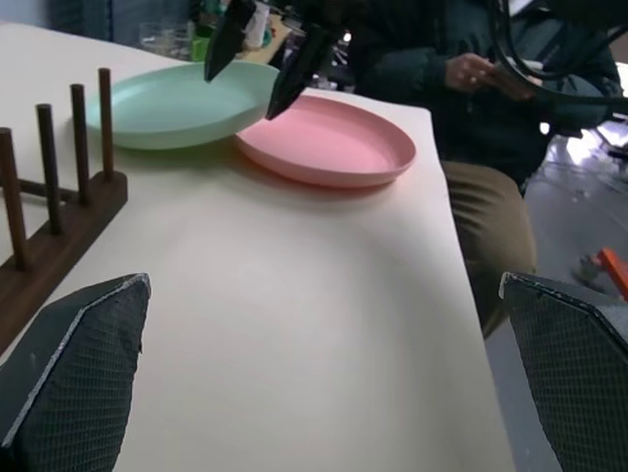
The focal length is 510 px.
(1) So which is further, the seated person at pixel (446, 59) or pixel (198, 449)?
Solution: The seated person at pixel (446, 59)
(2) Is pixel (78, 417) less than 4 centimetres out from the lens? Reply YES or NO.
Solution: NO
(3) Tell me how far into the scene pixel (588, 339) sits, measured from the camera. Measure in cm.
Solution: 7.7 centimetres
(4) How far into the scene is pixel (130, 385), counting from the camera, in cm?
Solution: 8.6 centimetres
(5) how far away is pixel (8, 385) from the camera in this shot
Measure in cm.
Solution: 6.0 centimetres
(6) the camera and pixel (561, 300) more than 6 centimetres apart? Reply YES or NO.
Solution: YES
